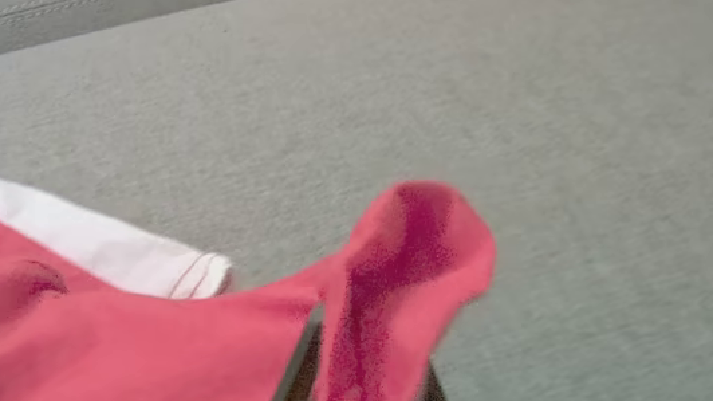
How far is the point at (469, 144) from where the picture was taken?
About 0.239 meters.
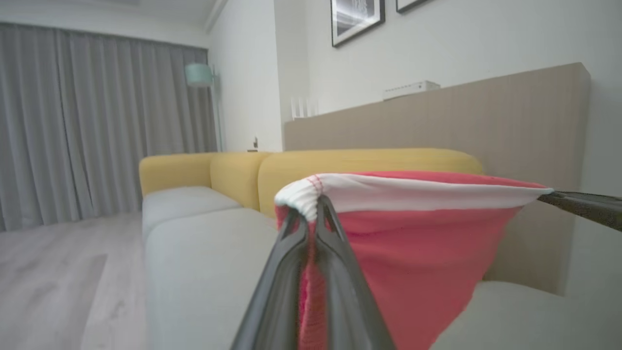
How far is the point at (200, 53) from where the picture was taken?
About 3.121 meters.
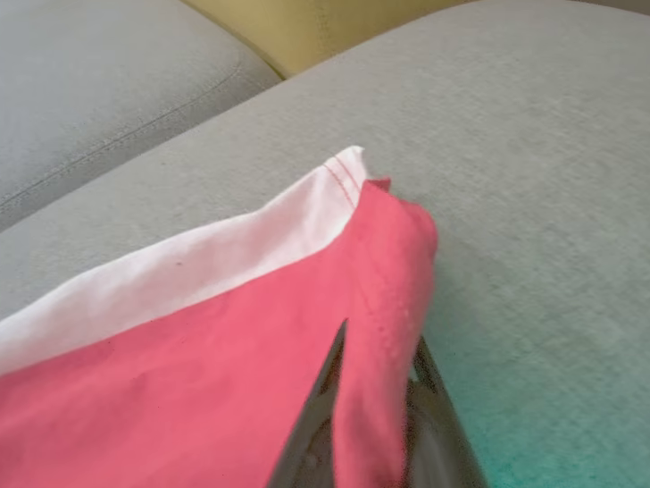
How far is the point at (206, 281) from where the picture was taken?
About 0.163 meters.
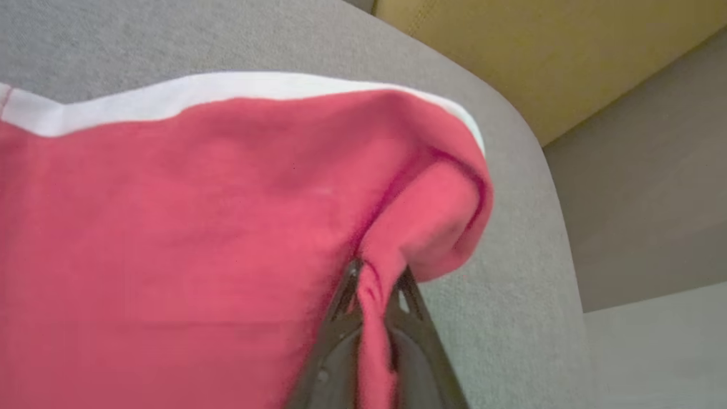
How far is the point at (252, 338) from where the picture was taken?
About 0.133 meters.
